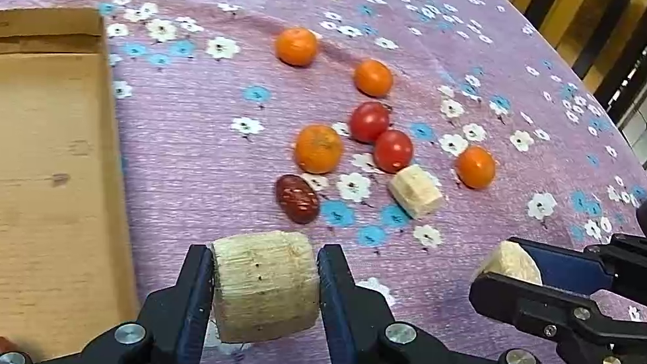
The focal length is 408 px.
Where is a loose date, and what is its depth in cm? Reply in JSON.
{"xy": [297, 198], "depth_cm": 23.2}
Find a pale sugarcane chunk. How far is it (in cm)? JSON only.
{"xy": [265, 286], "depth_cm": 11.0}
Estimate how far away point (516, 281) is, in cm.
12.7
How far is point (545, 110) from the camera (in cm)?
43.3
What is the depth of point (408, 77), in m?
0.354
